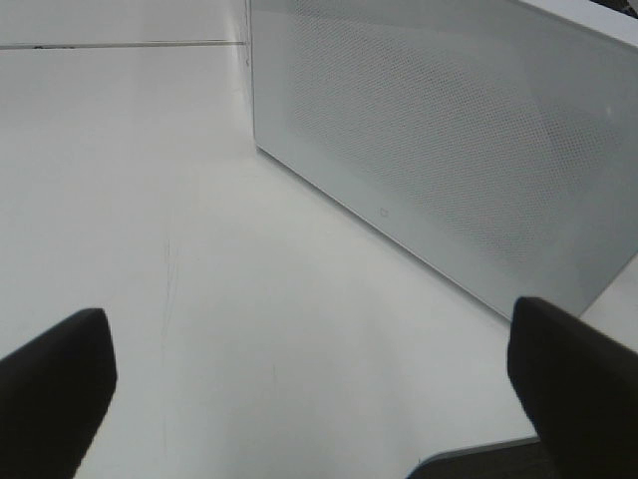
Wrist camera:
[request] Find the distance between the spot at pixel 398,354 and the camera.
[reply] ~37.9 cm
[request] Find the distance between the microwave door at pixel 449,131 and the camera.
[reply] ~33.8 cm
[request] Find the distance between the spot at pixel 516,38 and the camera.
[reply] ~27.3 cm
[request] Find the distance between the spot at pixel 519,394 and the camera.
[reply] ~11.8 cm
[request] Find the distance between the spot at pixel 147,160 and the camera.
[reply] ~50.9 cm
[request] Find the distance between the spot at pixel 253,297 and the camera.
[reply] ~40.7 cm
